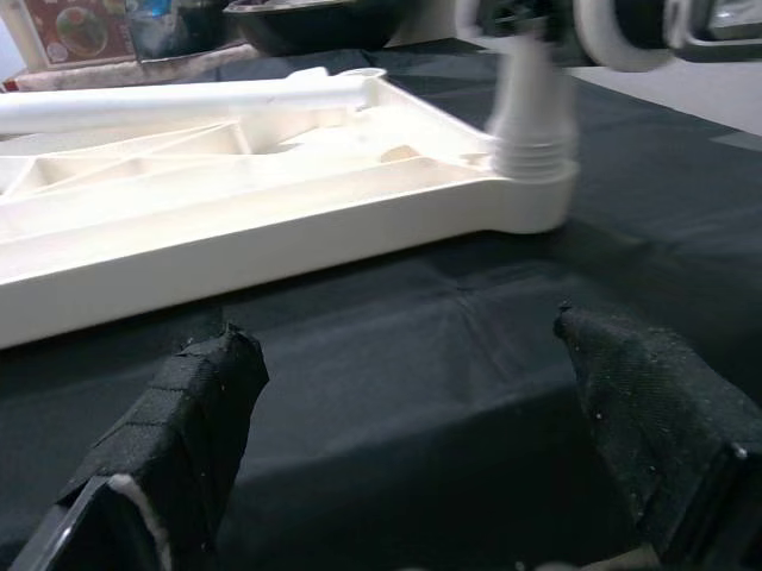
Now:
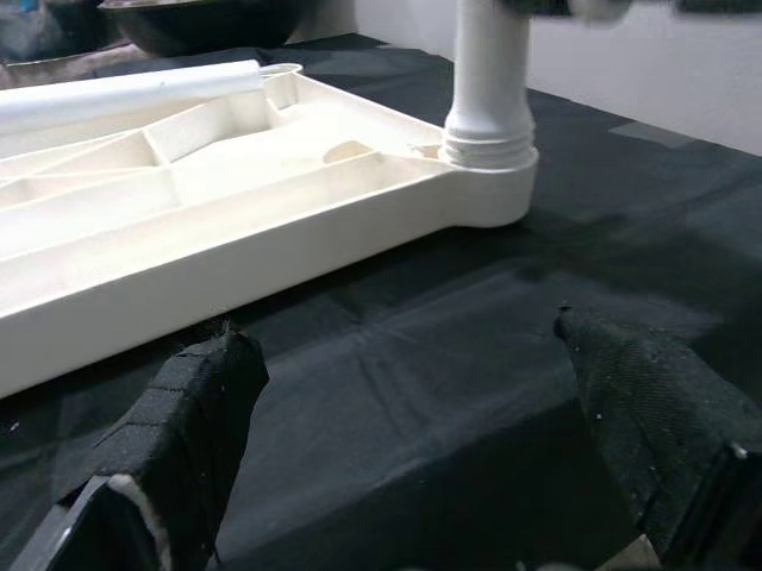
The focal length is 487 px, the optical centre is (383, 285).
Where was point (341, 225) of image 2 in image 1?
[439, 205]
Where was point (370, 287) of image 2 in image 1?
[460, 264]
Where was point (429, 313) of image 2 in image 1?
[513, 290]
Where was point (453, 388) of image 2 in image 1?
[531, 353]
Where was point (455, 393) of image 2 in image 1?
[533, 357]
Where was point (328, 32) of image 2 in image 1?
[427, 37]
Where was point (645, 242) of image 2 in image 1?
[737, 245]
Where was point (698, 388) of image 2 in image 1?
on the gripper
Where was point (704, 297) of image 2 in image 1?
out of view
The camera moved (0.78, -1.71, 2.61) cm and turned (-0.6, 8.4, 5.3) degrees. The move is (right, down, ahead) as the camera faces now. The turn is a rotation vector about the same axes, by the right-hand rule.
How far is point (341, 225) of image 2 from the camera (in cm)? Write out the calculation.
Same point in image 1: (439, 205)
Lens distortion: small
Corrected for the turn = (439, 205) rotated by (0.6, -8.4, -5.3) degrees = (360, 199)
Disparity in y = 199 − 225 = -26 px
Pixels from centre = 199 − 285 = -86 px
Depth = (focal length × move down − pixels from centre × move ahead) ÷ disparity = (487 × (-1.71) − (-86) × 2.61) ÷ (-26) = (-832.77 − (-224.46)) ÷ (-26) = -608.31 ÷ (-26) = 23.4 cm
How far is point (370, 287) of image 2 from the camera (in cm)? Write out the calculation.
Same point in image 1: (460, 264)
Lens distortion: small
Corrected for the turn = (460, 264) rotated by (0.6, -8.4, -5.3) degrees = (386, 256)
Disparity in y = 256 − 287 = -31 px
Pixels from centre = 256 − 285 = -29 px
Depth = (focal length × move down − pixels from centre × move ahead) ÷ disparity = (487 × (-1.71) − (-29) × 2.61) ÷ (-31) = (-832.77 − (-75.69)) ÷ (-31) = -757.08 ÷ (-31) = 24.4 cm
